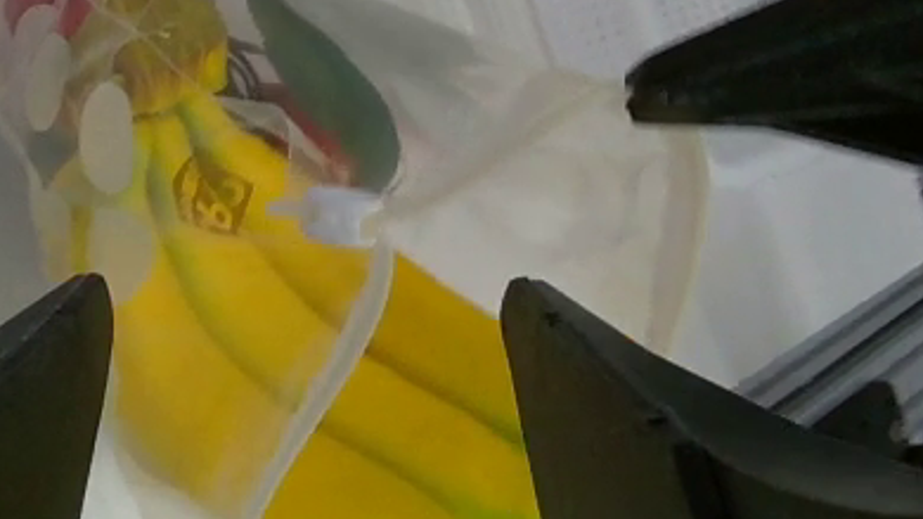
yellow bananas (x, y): (323, 430)
